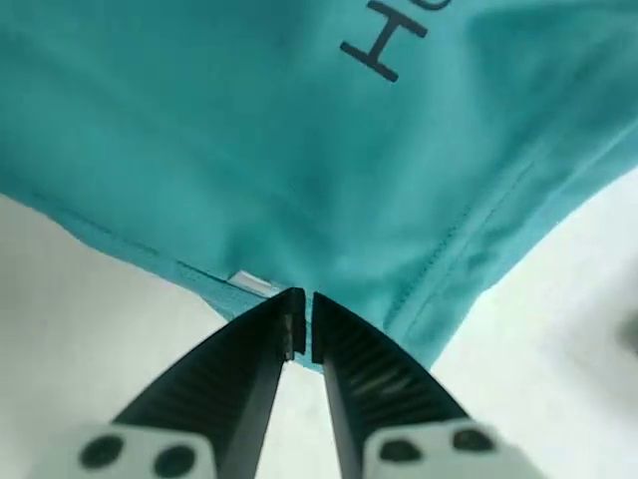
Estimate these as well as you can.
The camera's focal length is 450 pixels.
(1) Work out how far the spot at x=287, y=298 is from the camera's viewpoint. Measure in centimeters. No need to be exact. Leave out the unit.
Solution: 13
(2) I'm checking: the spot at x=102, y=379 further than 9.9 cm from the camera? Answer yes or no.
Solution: yes
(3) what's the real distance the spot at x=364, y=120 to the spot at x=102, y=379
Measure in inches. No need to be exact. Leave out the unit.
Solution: 6
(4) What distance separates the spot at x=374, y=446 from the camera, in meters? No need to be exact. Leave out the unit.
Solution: 0.07
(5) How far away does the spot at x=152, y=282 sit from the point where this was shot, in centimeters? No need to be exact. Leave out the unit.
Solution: 17
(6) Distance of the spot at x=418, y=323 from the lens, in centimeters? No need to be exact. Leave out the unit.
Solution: 17
